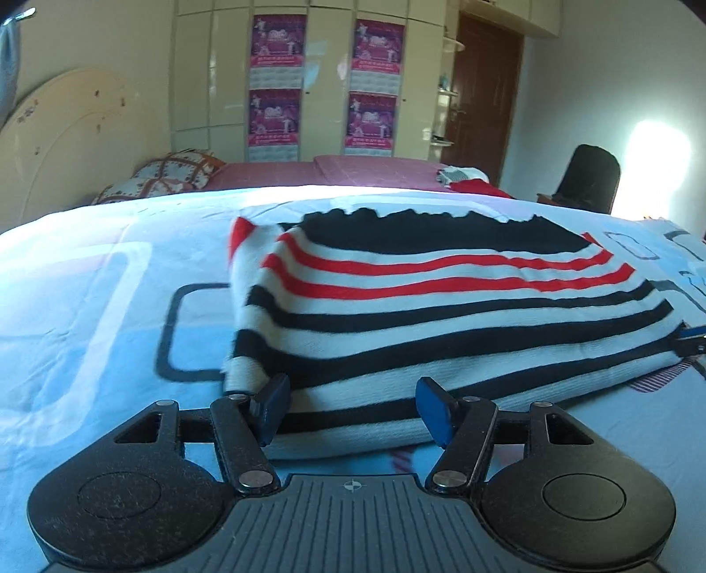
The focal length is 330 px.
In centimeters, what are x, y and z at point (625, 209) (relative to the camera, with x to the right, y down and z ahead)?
(228.3, -82.3, 205.7)

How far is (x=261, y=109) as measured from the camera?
6.933 ft

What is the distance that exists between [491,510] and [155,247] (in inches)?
15.61

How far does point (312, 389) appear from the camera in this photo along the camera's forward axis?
16.8 centimetres

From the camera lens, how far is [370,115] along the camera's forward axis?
2.318m

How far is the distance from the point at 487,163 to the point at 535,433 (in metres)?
3.819

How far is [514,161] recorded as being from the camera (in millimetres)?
3153

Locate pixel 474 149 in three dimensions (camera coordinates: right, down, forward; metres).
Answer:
(1.261, -1.672, 3.114)

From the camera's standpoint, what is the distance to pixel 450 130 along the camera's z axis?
294.7 centimetres

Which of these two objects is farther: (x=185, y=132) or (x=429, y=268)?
(x=185, y=132)

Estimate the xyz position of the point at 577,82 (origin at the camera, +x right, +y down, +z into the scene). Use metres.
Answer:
(2.091, -2.115, 2.074)

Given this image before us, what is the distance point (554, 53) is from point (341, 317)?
3787 mm

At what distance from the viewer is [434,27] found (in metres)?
1.901

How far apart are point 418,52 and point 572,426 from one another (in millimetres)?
2856

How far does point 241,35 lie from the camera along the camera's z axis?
1.701m

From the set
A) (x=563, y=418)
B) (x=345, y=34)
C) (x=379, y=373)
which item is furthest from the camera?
(x=345, y=34)

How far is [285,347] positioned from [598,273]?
1.132 feet

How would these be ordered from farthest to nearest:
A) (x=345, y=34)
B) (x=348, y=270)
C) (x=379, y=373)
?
(x=345, y=34), (x=348, y=270), (x=379, y=373)

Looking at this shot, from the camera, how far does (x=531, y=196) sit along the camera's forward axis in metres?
3.035

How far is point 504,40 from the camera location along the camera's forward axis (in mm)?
2340

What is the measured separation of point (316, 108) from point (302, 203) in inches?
87.68

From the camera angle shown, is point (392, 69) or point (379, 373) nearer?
point (379, 373)

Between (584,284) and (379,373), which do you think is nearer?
(379,373)
